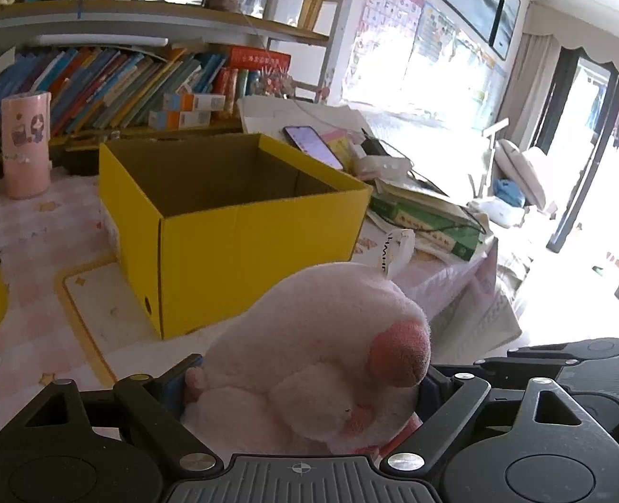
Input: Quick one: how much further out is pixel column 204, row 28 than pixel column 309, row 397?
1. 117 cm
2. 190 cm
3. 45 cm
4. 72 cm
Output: 4
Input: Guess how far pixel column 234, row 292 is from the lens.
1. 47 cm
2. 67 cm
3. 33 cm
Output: 3
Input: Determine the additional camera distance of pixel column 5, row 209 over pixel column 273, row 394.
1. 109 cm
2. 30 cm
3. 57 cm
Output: 2
